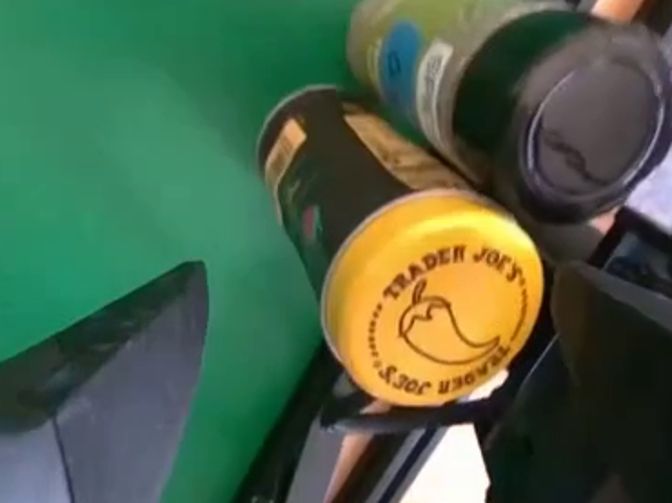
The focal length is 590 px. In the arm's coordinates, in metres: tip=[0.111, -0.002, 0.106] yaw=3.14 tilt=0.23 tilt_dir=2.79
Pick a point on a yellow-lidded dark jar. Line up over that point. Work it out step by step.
Yellow-lidded dark jar: at (409, 291)
Going straight down, the gripper lands at: (388, 287)
Offset right in the picture ≈ 0.004 m
Offset up in the picture ≈ -0.002 m
Picture right, in the arm's axes = (cos(yaw), sin(yaw)) = (cos(3.14), sin(3.14)) = (-1.000, 0.002)
Picture up, in the arm's axes = (-sin(yaw), cos(yaw)) = (-0.002, -1.000)
Move = offset right · picture right + offset up · picture up = 0.004 · (-1.000, 0.002) + (-0.002) · (-0.002, -1.000) = (-0.004, 0.002) m
Target = tip + move = (0.111, -0.002) + (-0.004, 0.002) = (0.107, 0.000) m
Length of the move = √((-0.004)² + 0.002²) = 0.004 m
Lined up to begin with (within 0.02 m)? 0.004 < 0.02, so yes
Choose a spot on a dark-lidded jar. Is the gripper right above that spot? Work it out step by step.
Dark-lidded jar: at (527, 82)
Going straight down, the gripper lands at: (388, 287)
Offset right in the picture ≈ 0.032 m
Offset up in the picture ≈ 0.033 m
Picture right, in the arm's axes = (cos(yaw), sin(yaw)) = (cos(3.14), sin(3.14)) = (-1.000, 0.002)
Picture up, in the arm's axes = (-sin(yaw), cos(yaw)) = (-0.002, -1.000)
Move = offset right · picture right + offset up · picture up = 0.032 · (-1.000, 0.002) + 0.033 · (-0.002, -1.000) = (-0.032, -0.033) m
Target = tip + move = (0.111, -0.002) + (-0.032, -0.033) = (0.079, -0.035) m
Length of the move = √((-0.032)² + (-0.033)²) = 0.046 m
Lined up (within 0.02 m)? 0.046 ≥ 0.02, so no
